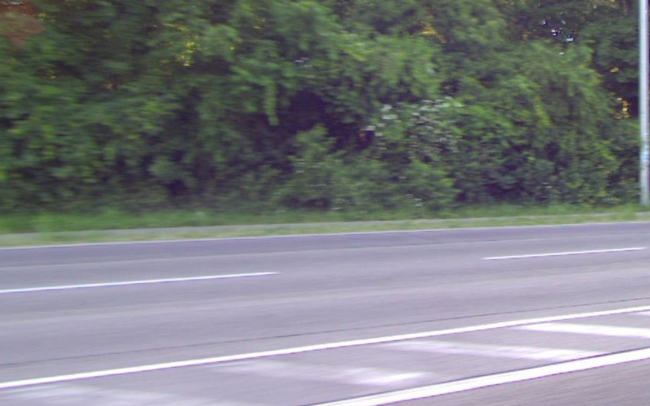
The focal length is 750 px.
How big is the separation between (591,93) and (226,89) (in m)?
10.5

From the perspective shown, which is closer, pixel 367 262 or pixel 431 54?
pixel 367 262

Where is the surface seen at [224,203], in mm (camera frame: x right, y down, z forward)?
(-2234, -5, 17274)

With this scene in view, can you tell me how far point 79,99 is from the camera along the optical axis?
16533 mm

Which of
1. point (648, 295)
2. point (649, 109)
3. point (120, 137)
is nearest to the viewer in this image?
point (648, 295)

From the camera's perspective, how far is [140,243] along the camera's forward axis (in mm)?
10958

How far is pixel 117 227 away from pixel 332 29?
9.74 meters

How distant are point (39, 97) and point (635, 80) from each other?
59.3 feet

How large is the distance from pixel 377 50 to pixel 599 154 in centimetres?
714

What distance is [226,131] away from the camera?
17.5 metres

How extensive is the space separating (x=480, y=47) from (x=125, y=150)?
10250 mm

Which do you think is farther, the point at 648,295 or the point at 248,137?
the point at 248,137

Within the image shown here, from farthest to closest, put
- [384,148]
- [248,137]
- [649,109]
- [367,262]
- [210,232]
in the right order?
[649,109] > [384,148] > [248,137] > [210,232] > [367,262]

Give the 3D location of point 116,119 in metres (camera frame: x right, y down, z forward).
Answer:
(-4.36, -1.72, 16.25)

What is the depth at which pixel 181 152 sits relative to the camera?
17.8 metres

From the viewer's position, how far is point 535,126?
1976 cm

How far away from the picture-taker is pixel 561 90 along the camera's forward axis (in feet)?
66.9

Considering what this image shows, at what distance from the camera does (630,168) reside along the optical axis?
854 inches

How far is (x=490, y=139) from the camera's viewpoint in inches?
775

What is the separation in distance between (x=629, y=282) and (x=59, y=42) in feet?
44.2

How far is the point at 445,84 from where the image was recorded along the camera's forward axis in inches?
801

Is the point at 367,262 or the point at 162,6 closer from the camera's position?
the point at 367,262

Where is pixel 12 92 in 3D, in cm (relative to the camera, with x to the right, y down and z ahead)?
(-607, -210, 1526)
